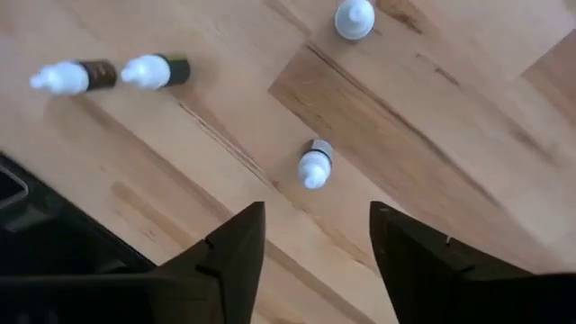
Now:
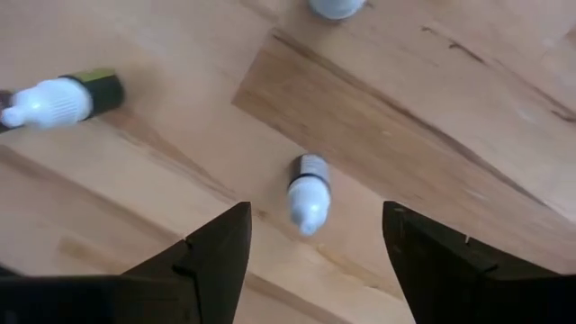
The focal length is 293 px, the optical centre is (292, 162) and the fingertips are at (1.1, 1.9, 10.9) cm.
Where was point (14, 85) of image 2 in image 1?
[112, 58]
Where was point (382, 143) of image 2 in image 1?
[376, 138]
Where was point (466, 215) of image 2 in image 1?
[439, 208]
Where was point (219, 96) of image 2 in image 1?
[259, 85]
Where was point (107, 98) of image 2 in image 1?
[180, 75]
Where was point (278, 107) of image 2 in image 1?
[301, 99]
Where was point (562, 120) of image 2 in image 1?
[519, 139]
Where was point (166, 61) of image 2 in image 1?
[224, 54]
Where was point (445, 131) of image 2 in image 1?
[427, 135]
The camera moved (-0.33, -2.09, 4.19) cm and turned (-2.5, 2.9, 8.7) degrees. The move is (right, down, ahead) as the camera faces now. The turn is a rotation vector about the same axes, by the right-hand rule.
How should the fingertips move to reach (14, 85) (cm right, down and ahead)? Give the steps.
Match in image 1: (112, 58)
Lens distortion: small
With the camera's turn undone = (112, 58) rotated by (2.5, -2.9, -8.7) degrees = (72, 71)
Shift in x = 72 − 14 = 58 px
Pixels from centre = 72 − 292 = -220 px
Depth = (focal length × move right − pixels from centre × move ahead) ÷ shift = (293 × (-0.33) − (-220) × 4.19) ÷ 58 = (-96.69 − (-921.8)) ÷ 58 = 825.11 ÷ 58 = 14.2 cm
Right of the camera ≈ -13.7 cm
Down from the camera ≈ -3.8 cm
Offset = (right, down, depth) − fingertips = (-13.7, -3.8, 14.2) − (1.1, 1.9, 10.9) = (-14.8, -5.7, 3.3) cm
If I closed now, would that point be between the fingertips? no
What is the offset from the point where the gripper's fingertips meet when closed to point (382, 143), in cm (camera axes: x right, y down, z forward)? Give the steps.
Match in image 1: (376, 138)
Lens distortion: small
With the camera's turn undone = (376, 138) rotated by (2.5, -2.9, -8.7) degrees = (355, 114)
Shift in y = 114 − 143 = -29 px
Pixels from centre = 114 − 162 = -48 px
Depth = (focal length × move down − pixels from centre × move ahead) ÷ shift = (293 × (-2.09) − (-48) × 4.19) ÷ (-29) = (-612.37 − (-201.12)) ÷ (-29) = -411.25 ÷ (-29) = 14.2 cm
Right of the camera = (x − centre x) × depth ÷ focal length = (382 − 292) × 14.2 ÷ 293 = 4.4 cm
Down from the camera = (y − centre y) × depth ÷ focal length = (143 − 162) × 14.2 ÷ 293 = -0.9 cm
Offset = (right, down, depth) − fingertips = (4.4, -0.9, 14.2) − (1.1, 1.9, 10.9) = (3.3, -2.8, 3.3) cm
If I closed now, would that point be between the fingertips? no
